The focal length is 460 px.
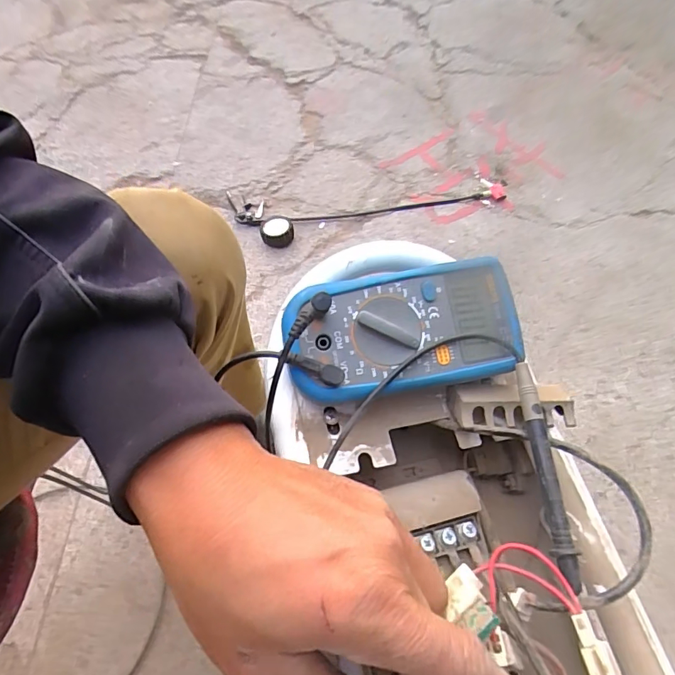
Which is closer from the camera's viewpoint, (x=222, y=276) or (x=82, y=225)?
(x=82, y=225)

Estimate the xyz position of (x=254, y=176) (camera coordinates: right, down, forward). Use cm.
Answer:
(-20.2, -39.2, 111.6)

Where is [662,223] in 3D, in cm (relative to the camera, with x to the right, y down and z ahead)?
(71.4, -25.0, 100.2)

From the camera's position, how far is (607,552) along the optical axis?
0.241 m

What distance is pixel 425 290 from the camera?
261 mm

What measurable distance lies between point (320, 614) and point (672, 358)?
3.031 ft

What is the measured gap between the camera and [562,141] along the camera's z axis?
1.181 metres

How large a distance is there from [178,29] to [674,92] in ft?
5.047

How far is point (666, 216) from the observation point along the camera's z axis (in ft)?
3.322

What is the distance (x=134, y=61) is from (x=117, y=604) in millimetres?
1479

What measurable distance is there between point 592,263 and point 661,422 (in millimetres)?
352

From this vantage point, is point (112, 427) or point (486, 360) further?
point (486, 360)

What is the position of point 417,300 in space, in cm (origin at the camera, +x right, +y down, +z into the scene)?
(4.6, -2.1, 26.1)

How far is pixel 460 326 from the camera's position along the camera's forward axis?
0.267 metres

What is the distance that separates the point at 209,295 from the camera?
32.6cm

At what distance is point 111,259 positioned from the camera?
0.742 ft

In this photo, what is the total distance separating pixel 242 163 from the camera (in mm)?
1161

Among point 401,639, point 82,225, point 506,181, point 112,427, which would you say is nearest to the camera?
point 401,639

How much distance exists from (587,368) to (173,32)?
64.20 inches

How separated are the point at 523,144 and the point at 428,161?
0.871 ft

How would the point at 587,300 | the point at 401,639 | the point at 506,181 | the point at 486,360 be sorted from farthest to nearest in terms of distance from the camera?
the point at 506,181
the point at 587,300
the point at 486,360
the point at 401,639

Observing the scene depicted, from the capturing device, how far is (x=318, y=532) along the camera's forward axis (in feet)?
0.551

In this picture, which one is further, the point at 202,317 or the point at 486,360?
the point at 202,317
